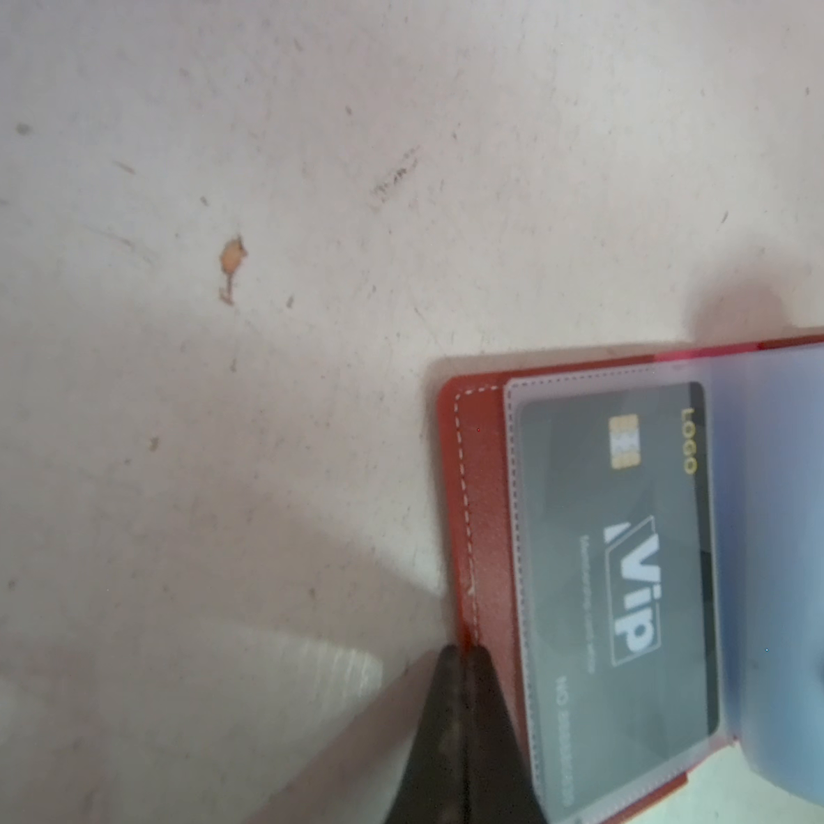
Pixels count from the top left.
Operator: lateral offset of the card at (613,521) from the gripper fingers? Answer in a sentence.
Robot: Seen from the wrist camera, the card at (613,521) is offset from the fingertips by 0.035 meters right.
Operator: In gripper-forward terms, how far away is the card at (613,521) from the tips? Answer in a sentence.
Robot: Depth-wise, along the approach, the card at (613,521) lies in front of the fingers by 0.023 meters.
